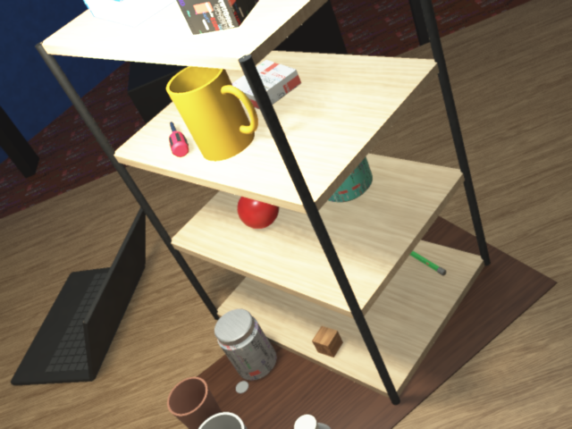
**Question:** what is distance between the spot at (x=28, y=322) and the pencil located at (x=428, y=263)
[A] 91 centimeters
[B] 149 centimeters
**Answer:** A

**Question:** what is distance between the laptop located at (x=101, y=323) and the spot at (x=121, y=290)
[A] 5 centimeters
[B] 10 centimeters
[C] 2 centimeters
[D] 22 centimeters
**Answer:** B

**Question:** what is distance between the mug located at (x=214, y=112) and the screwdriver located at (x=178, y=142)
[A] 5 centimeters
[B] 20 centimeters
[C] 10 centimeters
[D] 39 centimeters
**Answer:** C

